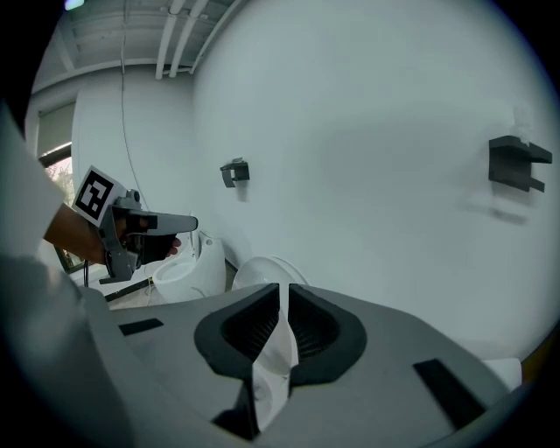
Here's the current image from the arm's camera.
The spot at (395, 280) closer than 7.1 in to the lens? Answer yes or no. No
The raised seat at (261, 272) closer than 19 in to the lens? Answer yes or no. Yes
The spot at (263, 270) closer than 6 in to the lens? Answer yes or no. No
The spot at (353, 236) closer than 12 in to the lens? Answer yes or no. No
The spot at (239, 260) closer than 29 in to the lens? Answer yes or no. No
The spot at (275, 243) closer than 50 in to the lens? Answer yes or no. Yes
